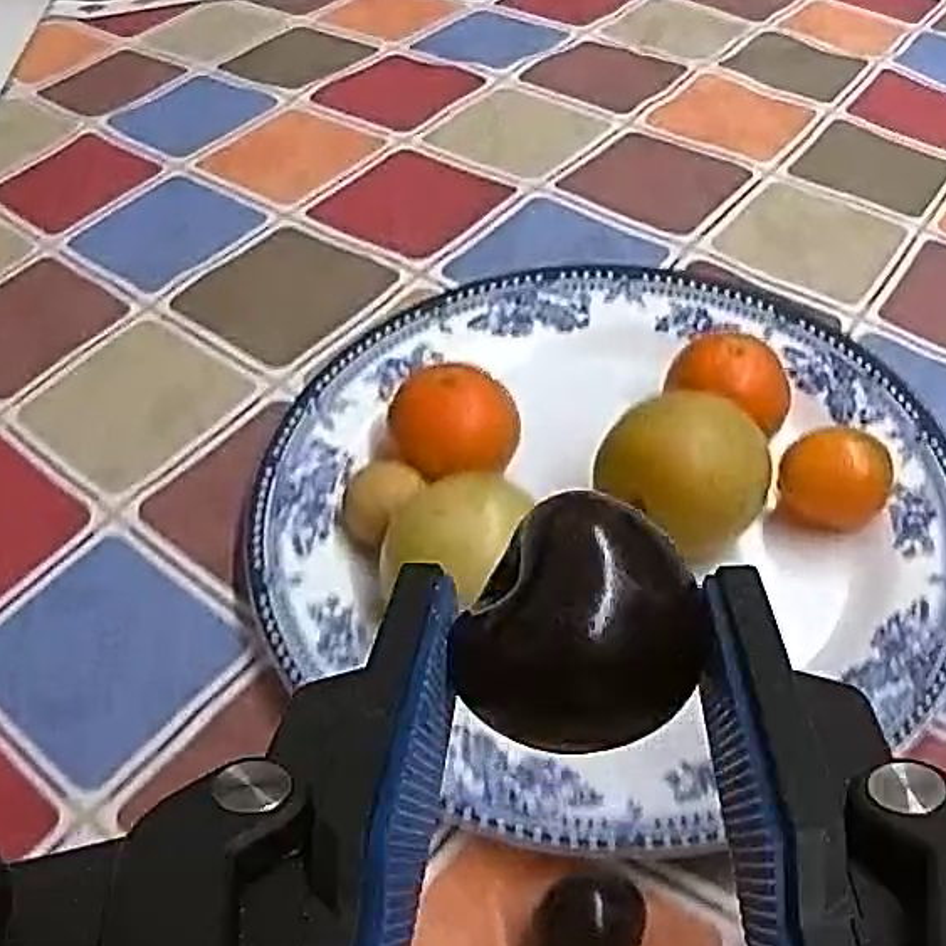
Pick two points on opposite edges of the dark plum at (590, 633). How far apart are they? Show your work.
Real span ≈ 2.8 cm
Edge pixels: (521, 744), (657, 528)
Span in the image = √((657 - 521)² + (744 - 528)²) = 255 px
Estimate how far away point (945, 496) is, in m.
0.304
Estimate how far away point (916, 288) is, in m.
0.405
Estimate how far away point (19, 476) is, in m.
0.311
